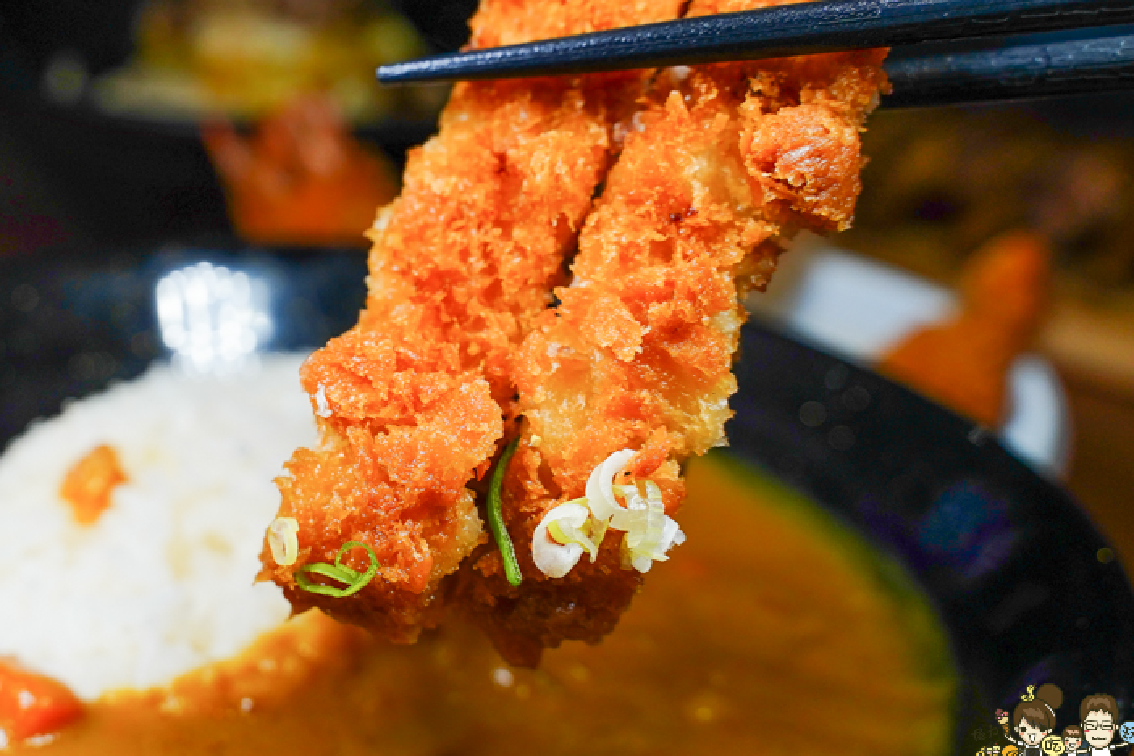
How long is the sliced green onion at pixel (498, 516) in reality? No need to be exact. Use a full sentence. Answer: The length of the sliced green onion at pixel (498, 516) is about 18mm.
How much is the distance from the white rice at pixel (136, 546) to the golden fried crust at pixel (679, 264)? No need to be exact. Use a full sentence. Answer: distance from the white rice at pixel (136, 546) to the golden fried crust at pixel (679, 264) is roughly 119mm
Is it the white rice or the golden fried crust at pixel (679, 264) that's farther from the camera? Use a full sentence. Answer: Measured from the camera, the farther of the white rice and the golden fried crust at pixel (679, 264) is the white rice.
